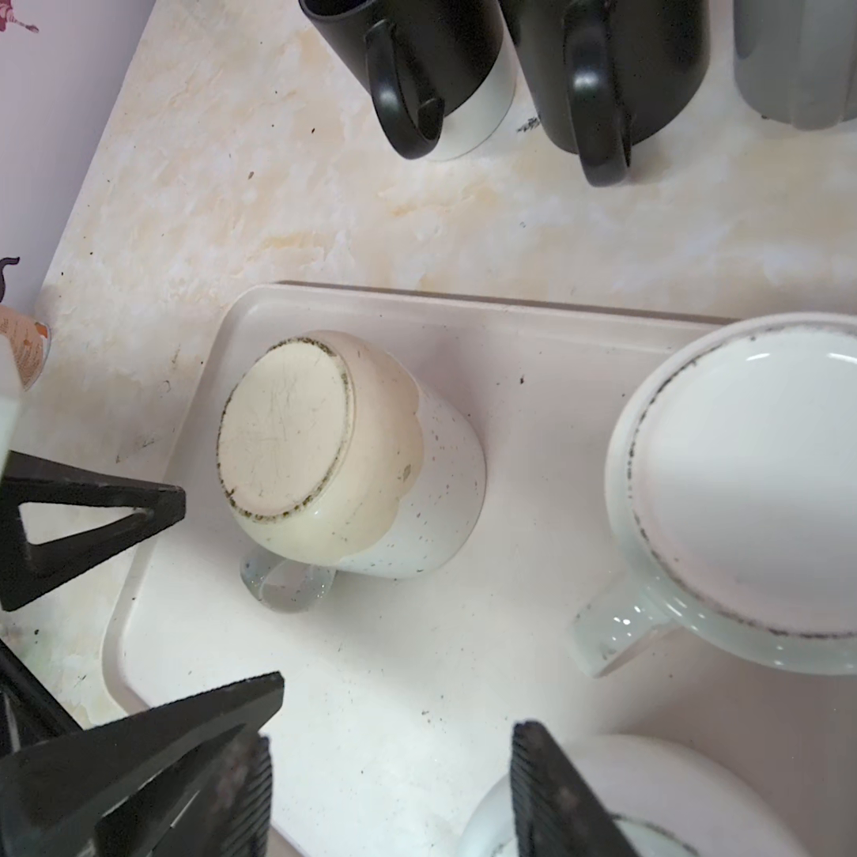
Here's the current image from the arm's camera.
[request] Want the white mug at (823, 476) farther from the image centre? Push it from which side, right or left?
Options: right | left
[reply] left
[request] Mirror this picture across its horizontal midline: is the white mug now right or left of centre?
Options: left | right
[reply] right
